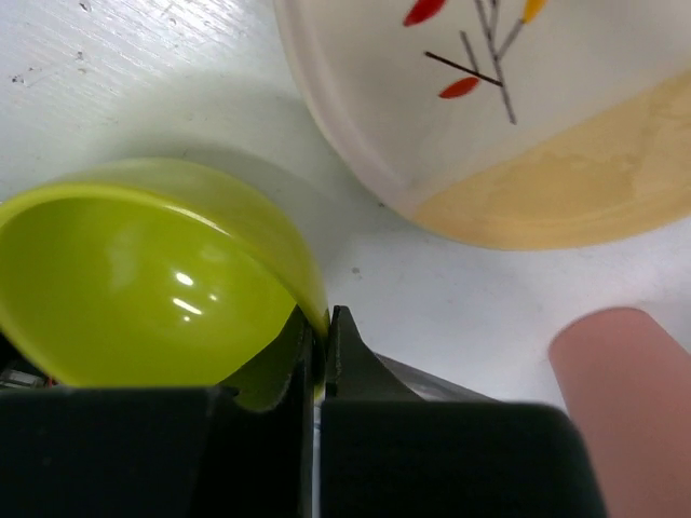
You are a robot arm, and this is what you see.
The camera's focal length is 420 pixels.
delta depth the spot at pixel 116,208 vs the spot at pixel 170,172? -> About 1.3 inches.
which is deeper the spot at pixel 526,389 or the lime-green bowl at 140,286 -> The spot at pixel 526,389.
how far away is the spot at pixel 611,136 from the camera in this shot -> About 6.2 inches.
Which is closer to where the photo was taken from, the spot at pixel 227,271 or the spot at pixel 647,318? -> The spot at pixel 227,271.
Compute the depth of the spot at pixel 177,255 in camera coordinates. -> About 6.9 inches.
